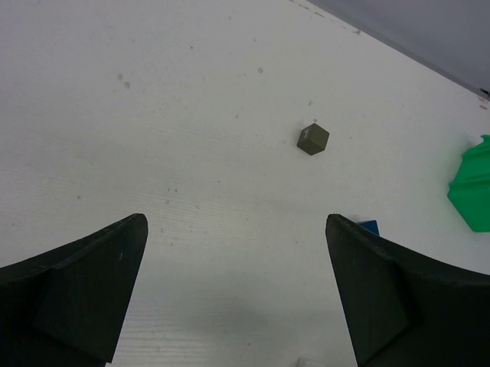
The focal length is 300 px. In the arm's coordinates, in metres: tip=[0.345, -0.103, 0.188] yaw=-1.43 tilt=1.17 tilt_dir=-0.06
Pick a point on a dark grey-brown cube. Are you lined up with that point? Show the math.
Dark grey-brown cube: pixel (314, 138)
Going straight down, the gripper lands at: (161, 254)
Offset right in the picture ~ 0.184 m
Offset up in the picture ~ 0.157 m
Picture right, in the arm's axes = (cos(yaw), sin(yaw)) = (cos(-1.43), sin(-1.43)) = (0.140, -0.990)
Picture up, in the arm's axes = (-sin(yaw), cos(yaw)) = (0.990, 0.140)
Move = offset right * picture right + offset up * picture up = 0.184 * (0.140, -0.990) + 0.157 * (0.990, 0.140) = (0.181, -0.160) m
Goal = tip + move = (0.345, -0.103) + (0.181, -0.160) = (0.526, -0.263) m
Distance to move = sqrt(0.181**2 + (-0.160)**2) = 0.242 m
Lined up (within 0.02 m)? 0.242 >= 0.02, so no
